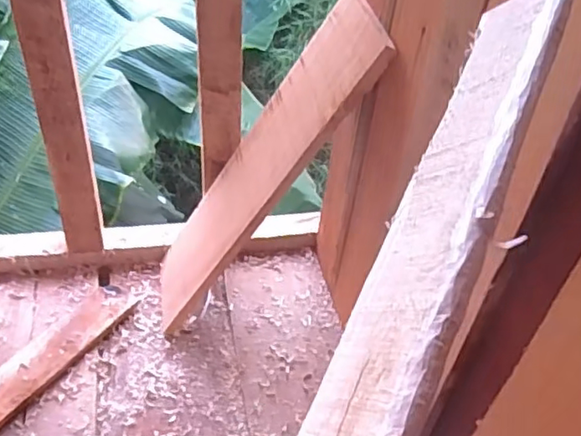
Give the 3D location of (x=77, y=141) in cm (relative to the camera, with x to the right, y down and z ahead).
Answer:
(-27.5, -9.8, 77.5)

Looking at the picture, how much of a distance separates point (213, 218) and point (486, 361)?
42.1 cm

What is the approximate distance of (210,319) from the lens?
34.07 inches

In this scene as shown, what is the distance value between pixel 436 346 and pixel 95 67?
172.1 centimetres

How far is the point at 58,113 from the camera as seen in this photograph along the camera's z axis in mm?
739

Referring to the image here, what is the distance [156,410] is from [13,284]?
11.79 inches

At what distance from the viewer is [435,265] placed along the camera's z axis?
0.210m

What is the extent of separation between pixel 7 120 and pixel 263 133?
1119 mm

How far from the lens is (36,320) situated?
83.4 cm

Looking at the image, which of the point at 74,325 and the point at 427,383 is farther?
the point at 74,325

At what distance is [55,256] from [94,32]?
1.106m

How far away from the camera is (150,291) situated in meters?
0.893

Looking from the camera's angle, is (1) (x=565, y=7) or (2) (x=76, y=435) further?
(2) (x=76, y=435)

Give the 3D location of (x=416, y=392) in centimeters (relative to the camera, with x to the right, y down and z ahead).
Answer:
(3.7, 5.2, 18.3)

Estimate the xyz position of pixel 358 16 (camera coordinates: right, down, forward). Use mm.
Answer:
(71, -211, 638)

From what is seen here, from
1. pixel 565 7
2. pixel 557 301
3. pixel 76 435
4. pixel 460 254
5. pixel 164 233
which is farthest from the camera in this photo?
pixel 164 233

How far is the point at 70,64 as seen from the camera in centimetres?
70.3

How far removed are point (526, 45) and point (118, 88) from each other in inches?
62.81

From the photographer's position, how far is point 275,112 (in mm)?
735

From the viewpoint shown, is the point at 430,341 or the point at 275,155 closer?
the point at 430,341

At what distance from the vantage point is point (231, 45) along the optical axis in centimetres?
73.0

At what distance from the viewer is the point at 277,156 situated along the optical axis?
0.700 meters

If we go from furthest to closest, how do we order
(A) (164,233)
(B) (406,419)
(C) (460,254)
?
(A) (164,233), (C) (460,254), (B) (406,419)
